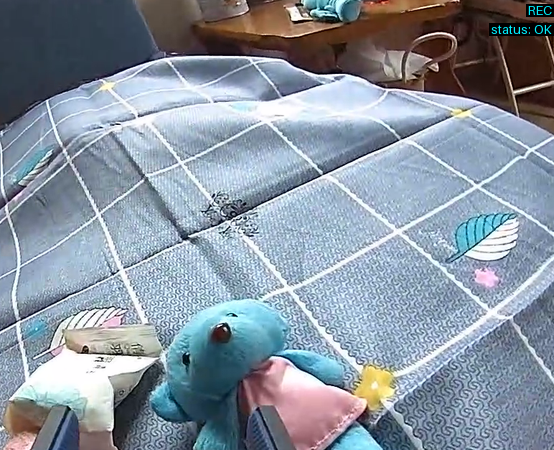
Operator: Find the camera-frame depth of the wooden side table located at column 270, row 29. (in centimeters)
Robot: About 87.1 cm.
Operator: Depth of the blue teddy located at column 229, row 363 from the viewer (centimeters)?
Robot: About 20.7 cm.
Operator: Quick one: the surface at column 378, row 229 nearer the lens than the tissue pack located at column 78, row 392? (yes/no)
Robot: No.
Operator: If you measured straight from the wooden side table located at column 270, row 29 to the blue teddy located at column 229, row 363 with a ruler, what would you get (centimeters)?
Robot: About 82.0 cm.
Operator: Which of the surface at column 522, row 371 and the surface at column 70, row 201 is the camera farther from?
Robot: The surface at column 70, row 201.
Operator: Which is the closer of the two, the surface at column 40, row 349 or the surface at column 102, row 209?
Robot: The surface at column 40, row 349.
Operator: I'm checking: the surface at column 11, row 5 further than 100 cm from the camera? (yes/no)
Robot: No.
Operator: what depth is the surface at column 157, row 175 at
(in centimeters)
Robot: About 44.6 cm.
